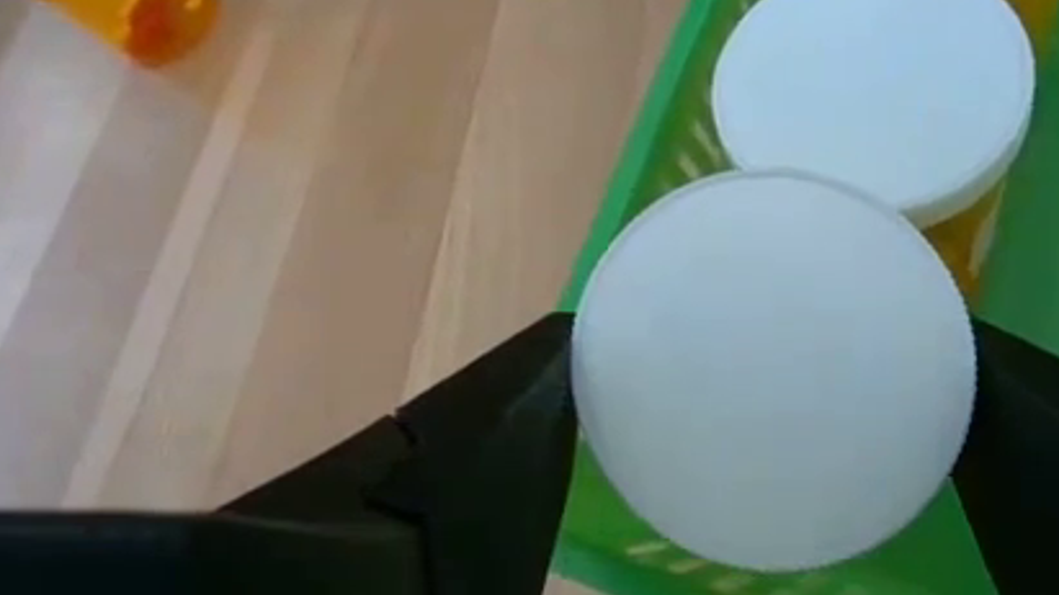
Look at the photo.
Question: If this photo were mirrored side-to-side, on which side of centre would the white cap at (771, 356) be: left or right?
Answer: left

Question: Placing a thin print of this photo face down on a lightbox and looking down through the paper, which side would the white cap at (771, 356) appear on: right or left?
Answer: left

